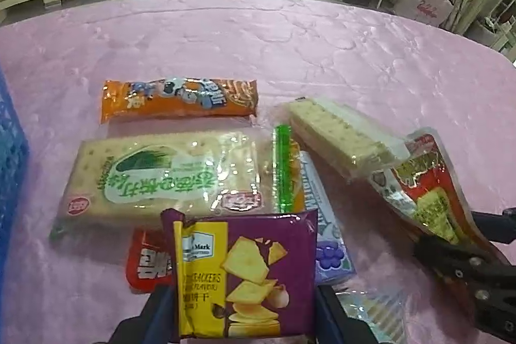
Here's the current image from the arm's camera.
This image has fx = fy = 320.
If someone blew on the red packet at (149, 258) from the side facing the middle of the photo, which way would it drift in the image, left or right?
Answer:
Left.
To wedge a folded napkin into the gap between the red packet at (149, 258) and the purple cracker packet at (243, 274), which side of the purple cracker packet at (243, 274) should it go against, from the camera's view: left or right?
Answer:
Left.
